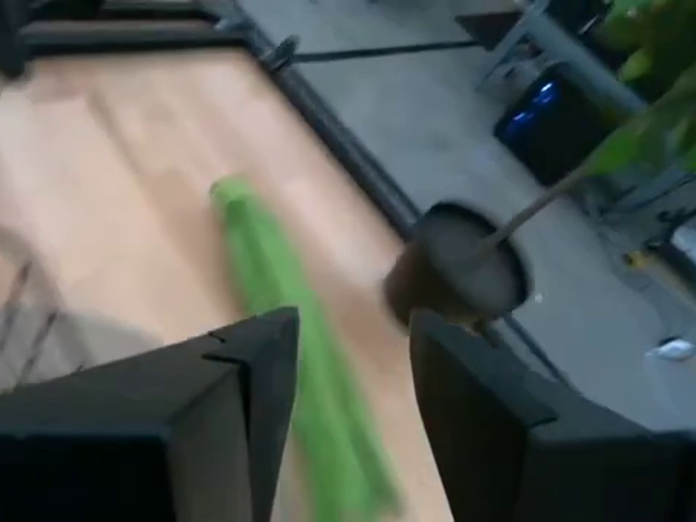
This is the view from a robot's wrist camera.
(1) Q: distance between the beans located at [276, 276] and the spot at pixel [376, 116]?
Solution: 246.3 cm.
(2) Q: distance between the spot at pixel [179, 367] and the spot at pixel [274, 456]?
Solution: 3.6 cm.
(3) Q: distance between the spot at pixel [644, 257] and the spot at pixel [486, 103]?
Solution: 148.6 cm.
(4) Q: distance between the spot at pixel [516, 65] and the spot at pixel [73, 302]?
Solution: 409.7 cm.
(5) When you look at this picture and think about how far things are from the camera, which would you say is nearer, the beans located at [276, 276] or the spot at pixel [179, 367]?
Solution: The spot at pixel [179, 367].
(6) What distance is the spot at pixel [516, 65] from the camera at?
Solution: 379.8 cm.
